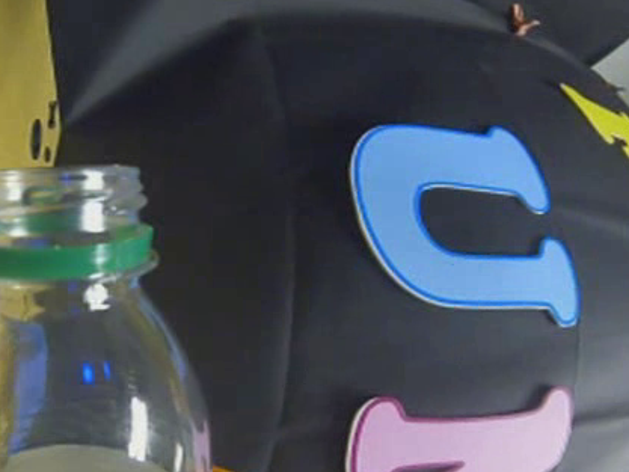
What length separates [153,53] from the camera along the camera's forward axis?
21.19 inches

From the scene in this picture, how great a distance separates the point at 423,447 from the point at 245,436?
199mm

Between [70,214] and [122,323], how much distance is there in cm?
2.6

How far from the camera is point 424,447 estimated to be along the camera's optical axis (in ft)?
1.380

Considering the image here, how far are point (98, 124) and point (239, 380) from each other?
0.394 m

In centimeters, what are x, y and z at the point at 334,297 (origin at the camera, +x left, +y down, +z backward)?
(-2.2, 6.9, -47.4)

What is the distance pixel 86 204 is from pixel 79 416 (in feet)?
0.145

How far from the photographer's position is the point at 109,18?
1.656 feet

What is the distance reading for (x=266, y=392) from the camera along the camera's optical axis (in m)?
0.420

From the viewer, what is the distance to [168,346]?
0.088 m

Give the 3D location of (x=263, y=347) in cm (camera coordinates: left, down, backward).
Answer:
(4.9, 12.3, -44.1)

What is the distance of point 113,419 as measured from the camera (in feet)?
0.235

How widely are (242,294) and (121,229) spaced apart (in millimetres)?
394

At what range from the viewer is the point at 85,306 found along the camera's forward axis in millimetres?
73

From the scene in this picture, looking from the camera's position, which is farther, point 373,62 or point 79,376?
point 373,62

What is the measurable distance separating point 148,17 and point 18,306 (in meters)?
0.585

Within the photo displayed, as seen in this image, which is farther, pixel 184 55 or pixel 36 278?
pixel 184 55

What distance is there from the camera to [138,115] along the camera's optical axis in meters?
0.533

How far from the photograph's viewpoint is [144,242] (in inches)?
3.23

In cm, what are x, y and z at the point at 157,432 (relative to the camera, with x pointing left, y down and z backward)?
(2.8, 4.3, -7.8)

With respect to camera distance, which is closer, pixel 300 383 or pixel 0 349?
pixel 0 349
